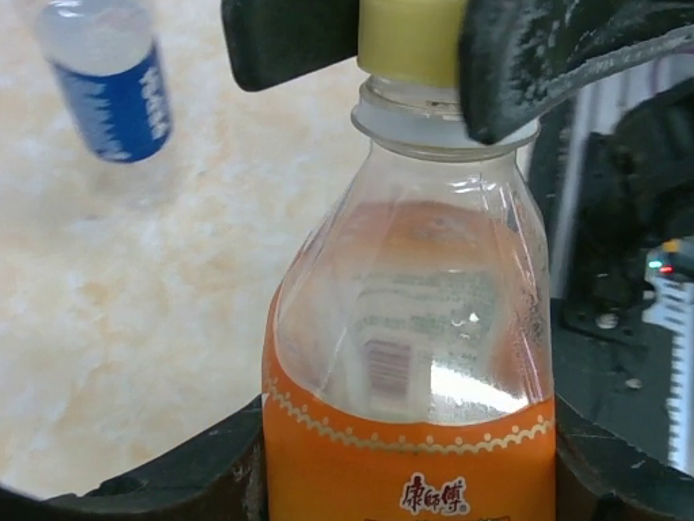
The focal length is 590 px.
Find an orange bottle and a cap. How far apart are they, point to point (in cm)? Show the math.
Orange bottle: pixel (410, 414), depth ≈ 8.9 cm
Cap: pixel (410, 7), depth ≈ 8.0 cm
Difference in the image plane ≈ 5.7 cm
Depth difference = 8.9 - 8.0 = 0.9 cm
Distance = √(difference in the image plane² + depth difference²) = √(5.7² + 0.9²) = 5.8 cm
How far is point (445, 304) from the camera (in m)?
0.09
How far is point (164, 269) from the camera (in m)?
0.41
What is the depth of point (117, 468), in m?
0.36
